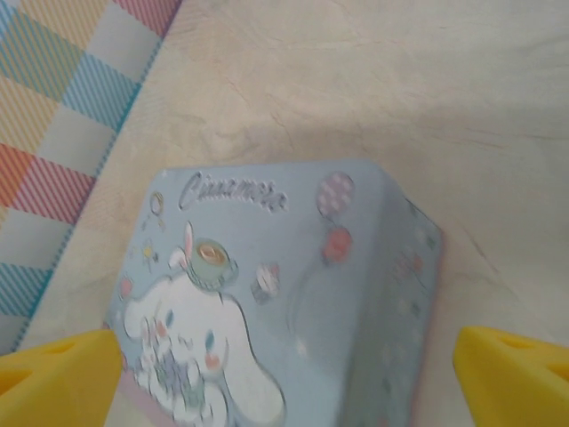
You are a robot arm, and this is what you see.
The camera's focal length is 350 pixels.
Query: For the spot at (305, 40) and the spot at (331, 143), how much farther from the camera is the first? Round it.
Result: approximately 2 inches
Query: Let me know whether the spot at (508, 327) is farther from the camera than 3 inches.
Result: yes
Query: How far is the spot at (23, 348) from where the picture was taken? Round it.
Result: approximately 20 inches
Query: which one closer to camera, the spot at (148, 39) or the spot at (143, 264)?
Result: the spot at (143, 264)
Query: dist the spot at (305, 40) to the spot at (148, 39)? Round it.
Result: approximately 15 inches
